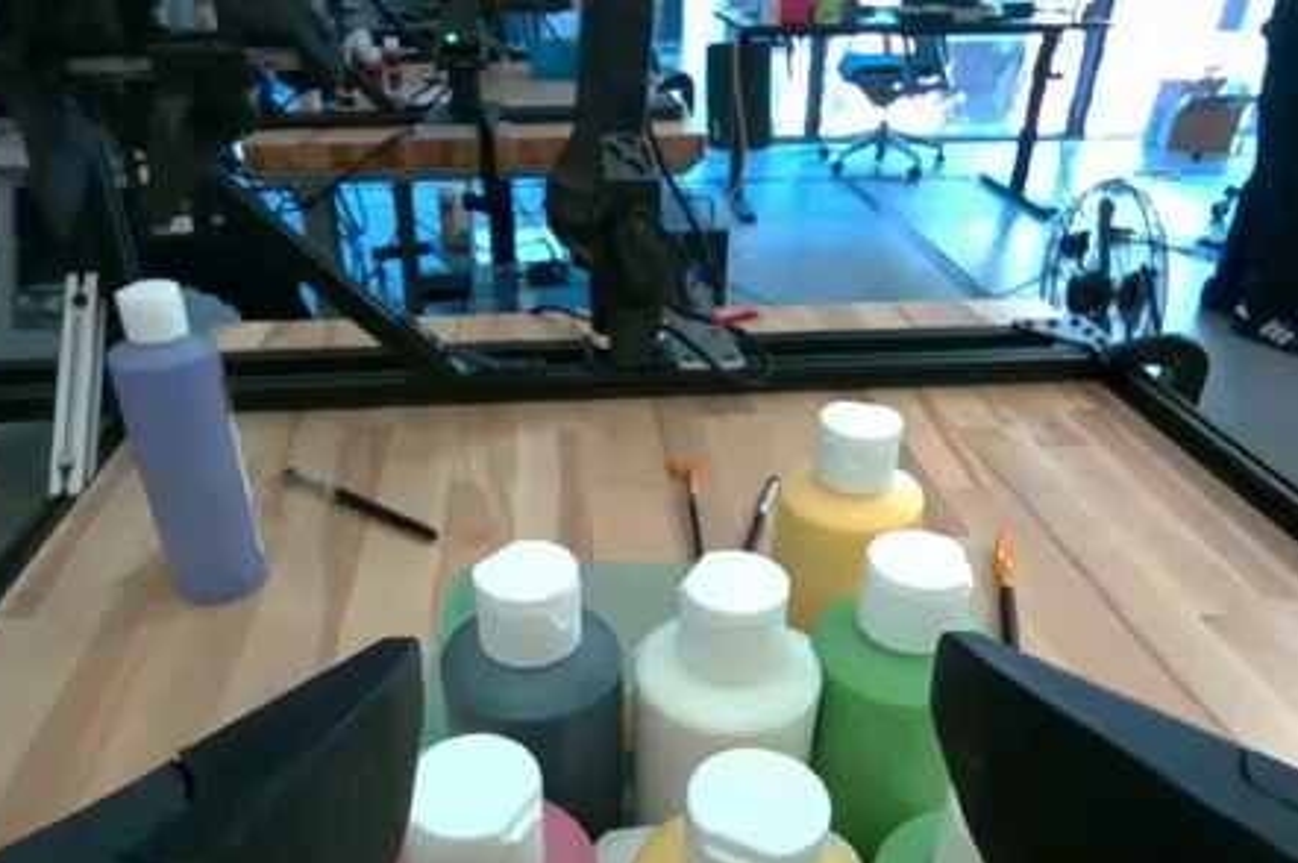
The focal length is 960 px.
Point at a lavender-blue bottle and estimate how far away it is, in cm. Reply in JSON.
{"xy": [162, 365], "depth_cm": 43.1}
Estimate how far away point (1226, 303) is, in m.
3.180
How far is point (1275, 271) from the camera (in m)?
2.987
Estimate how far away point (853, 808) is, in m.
0.260
